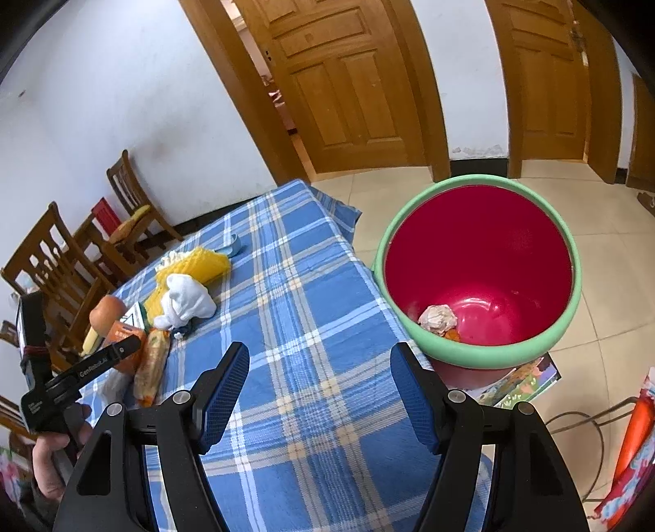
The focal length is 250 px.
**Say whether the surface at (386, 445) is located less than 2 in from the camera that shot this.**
no

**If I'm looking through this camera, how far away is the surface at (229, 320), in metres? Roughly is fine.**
0.26 m

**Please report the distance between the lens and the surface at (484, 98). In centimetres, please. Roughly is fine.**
77 cm

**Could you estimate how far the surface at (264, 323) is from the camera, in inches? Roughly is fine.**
9 in

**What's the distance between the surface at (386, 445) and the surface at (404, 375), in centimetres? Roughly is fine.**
8 cm

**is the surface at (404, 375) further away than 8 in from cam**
no

